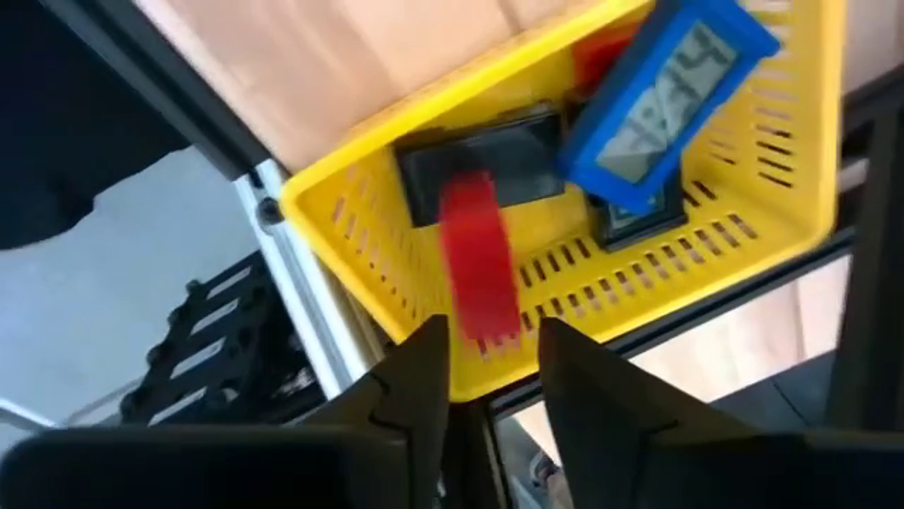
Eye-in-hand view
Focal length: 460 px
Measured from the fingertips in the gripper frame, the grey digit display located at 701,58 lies six centimetres right, six centimetres up and four centimetres forward.
